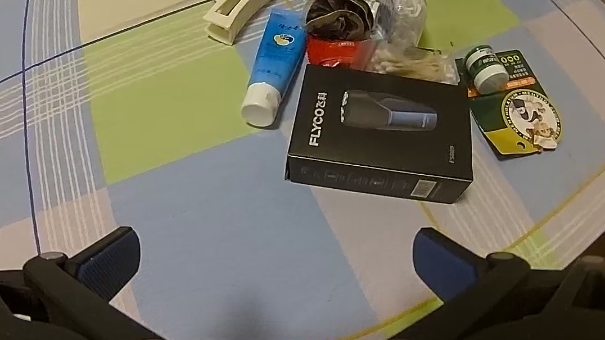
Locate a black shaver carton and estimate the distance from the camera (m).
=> column 380, row 135, 0.276 m
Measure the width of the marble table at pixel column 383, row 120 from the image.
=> I don't see any marble table in this image.
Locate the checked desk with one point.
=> column 195, row 222
